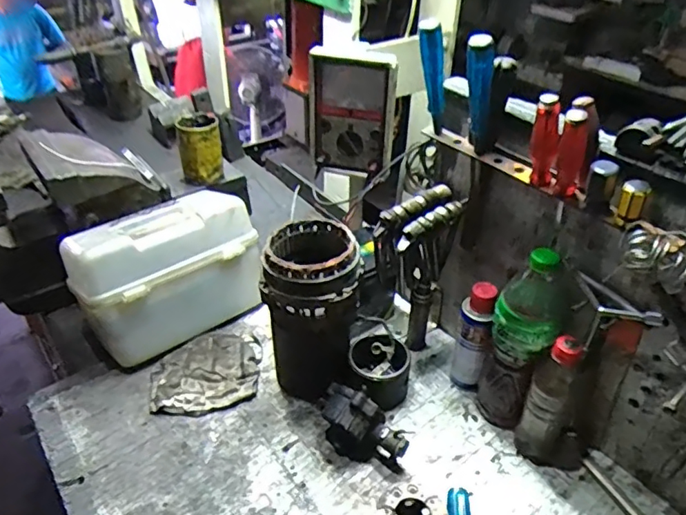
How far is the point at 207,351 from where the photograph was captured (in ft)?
2.78

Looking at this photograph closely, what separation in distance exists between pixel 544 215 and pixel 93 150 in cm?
75.2

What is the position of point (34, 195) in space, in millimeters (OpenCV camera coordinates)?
(-707, -141, 1258)

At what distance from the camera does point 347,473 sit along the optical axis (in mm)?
699

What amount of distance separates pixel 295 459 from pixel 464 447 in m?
0.23

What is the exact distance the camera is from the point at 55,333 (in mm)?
1037

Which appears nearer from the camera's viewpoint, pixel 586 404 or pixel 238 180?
pixel 586 404

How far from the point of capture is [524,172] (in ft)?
2.03

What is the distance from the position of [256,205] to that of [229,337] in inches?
17.58

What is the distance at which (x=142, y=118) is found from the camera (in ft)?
5.08

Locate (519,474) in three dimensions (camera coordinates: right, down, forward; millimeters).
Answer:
(225, 276, 700)

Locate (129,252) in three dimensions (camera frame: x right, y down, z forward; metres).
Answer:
(-0.305, -0.007, 0.785)

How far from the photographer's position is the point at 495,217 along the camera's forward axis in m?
0.71

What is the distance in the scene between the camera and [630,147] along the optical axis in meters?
0.54

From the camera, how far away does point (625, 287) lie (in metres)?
0.59

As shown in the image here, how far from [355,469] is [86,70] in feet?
4.10

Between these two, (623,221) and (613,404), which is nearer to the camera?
(623,221)

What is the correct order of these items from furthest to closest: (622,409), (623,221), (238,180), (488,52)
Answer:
(238,180)
(622,409)
(488,52)
(623,221)

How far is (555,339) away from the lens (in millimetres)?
644

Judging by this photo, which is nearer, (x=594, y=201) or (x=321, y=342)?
(x=594, y=201)

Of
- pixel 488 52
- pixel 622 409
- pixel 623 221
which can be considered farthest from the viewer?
pixel 622 409

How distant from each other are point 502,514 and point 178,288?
53.9cm

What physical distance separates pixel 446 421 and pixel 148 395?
427mm
